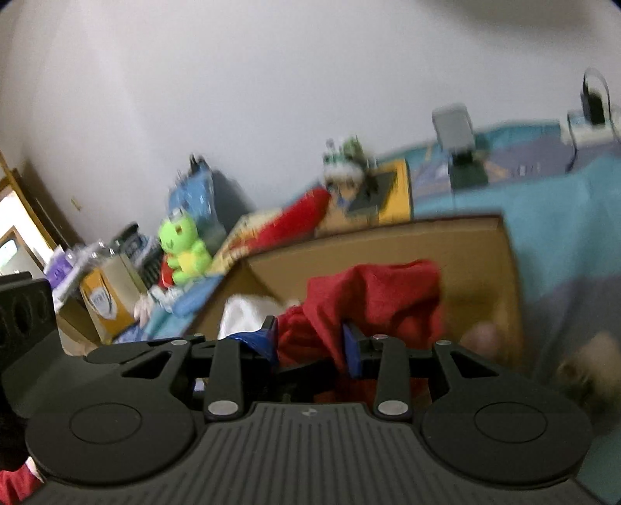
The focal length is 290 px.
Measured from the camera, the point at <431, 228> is 252 mm away.
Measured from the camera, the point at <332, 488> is 35 mm away.
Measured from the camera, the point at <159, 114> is 703 mm away.
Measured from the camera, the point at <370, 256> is 300 mm away.
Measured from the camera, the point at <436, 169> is 528 mm away.
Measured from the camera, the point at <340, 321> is 126 mm away.
